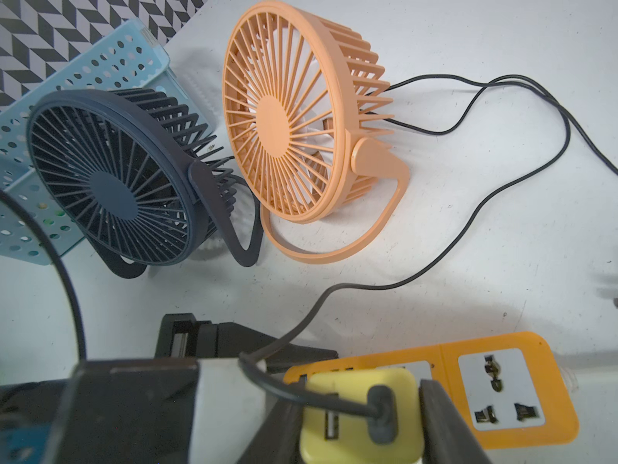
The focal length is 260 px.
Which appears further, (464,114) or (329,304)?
(464,114)

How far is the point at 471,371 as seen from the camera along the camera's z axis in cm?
12.7

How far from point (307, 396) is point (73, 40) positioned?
68.2 cm

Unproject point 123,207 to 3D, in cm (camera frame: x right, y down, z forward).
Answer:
(-13.8, -1.7, 21.7)

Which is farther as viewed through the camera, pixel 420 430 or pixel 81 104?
pixel 81 104

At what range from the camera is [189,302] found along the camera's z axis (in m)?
0.264

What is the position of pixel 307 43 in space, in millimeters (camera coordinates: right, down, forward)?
(1, -98, 148)

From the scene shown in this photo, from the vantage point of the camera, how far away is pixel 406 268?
19.9 cm

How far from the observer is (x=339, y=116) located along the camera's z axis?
5.63 inches

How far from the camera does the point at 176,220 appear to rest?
20.8cm

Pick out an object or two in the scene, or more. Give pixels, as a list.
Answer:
- strip (557, 385)
- yellow plug adapter (358, 385)

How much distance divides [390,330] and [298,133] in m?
0.144

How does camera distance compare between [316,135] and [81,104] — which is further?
[81,104]

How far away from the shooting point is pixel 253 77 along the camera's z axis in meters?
0.185

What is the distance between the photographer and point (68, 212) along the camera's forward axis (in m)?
0.235

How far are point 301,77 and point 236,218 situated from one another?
0.165 metres

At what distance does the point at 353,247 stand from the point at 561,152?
0.607 ft

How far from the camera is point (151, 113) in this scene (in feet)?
0.631
